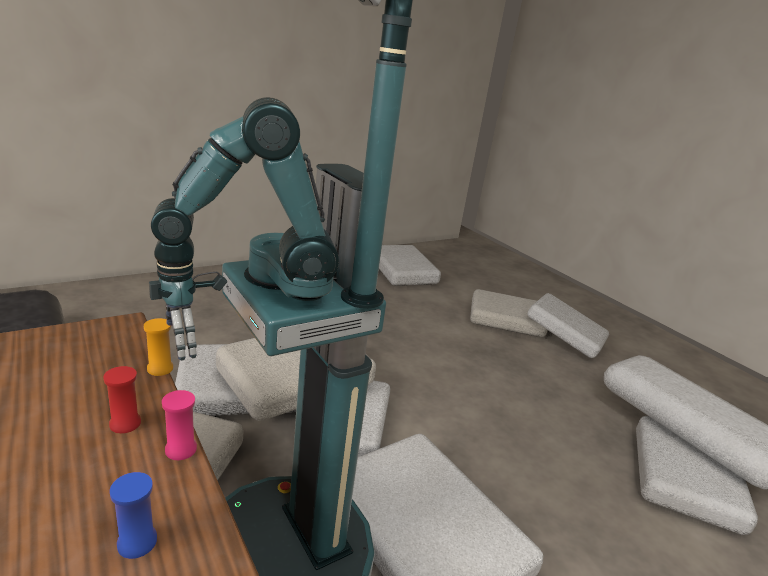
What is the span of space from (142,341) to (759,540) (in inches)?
95.33

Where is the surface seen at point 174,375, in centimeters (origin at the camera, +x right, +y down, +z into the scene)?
(-102.8, 42.9, 255.8)

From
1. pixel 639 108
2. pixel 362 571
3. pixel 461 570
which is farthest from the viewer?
pixel 639 108

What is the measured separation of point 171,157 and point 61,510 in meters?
2.757

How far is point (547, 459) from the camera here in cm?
235.5

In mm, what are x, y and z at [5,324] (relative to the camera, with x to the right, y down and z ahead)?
(-1656, 160, 2281)

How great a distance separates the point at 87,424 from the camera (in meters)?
1.124

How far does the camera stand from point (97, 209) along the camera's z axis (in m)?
3.178

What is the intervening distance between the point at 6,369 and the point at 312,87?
9.325ft

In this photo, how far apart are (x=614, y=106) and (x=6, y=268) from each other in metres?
4.210

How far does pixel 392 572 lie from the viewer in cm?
166.0

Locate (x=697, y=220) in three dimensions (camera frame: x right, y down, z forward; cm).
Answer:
(211.6, -45.6, 351.8)

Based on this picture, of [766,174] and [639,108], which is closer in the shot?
[766,174]

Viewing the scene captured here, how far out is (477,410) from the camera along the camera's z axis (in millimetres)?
2613

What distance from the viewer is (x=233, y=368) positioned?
7.355ft

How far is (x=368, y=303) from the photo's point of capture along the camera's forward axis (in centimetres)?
104.4

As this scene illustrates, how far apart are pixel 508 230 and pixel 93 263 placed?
3464mm

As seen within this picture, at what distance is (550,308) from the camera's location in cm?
328.5

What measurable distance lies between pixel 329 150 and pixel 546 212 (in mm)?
1983

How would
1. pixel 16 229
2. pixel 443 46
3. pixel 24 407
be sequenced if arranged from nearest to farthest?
1. pixel 24 407
2. pixel 16 229
3. pixel 443 46

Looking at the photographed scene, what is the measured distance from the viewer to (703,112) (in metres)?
3.396

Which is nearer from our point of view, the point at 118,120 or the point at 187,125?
the point at 118,120

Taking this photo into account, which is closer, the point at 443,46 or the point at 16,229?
the point at 16,229
